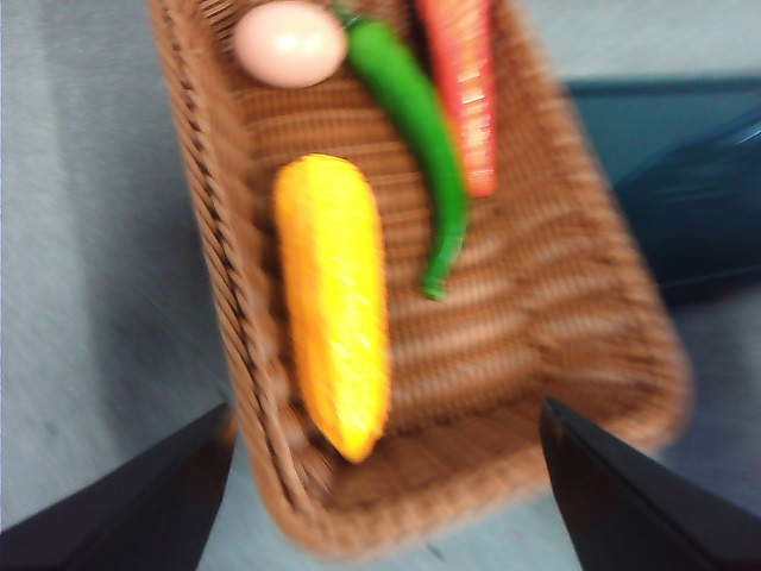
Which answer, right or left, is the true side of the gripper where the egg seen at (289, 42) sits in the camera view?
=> left
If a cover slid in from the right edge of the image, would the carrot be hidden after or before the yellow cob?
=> before
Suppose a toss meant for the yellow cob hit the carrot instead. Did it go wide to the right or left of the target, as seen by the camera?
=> right
